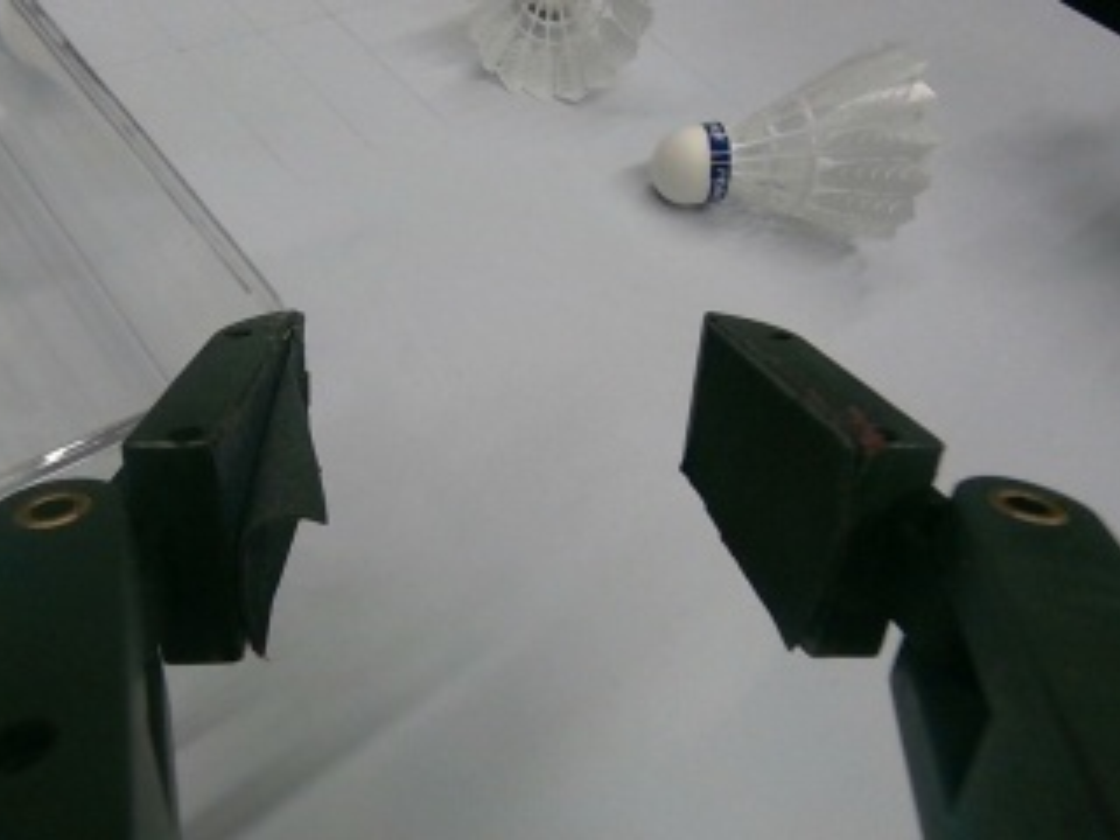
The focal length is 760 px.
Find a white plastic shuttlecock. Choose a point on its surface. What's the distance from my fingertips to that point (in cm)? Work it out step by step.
Where the fingertips would meet: pixel (496, 387), depth ≈ 10.8 cm
White plastic shuttlecock: pixel (824, 155), depth ≈ 23.7 cm
Ahead = object depth - fingertip depth = 23.7 - 10.8 = 12.9 cm
Right of the fingertips ≈ 10.8 cm
Down from the fingertips ≈ -7.9 cm
Straight-line distance = √(ahead² + right² + down²) = √(12.9² + 10.8² + (-7.9)²) = 18.6 cm
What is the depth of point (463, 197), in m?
0.243
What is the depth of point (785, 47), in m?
0.341
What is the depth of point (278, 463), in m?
0.095
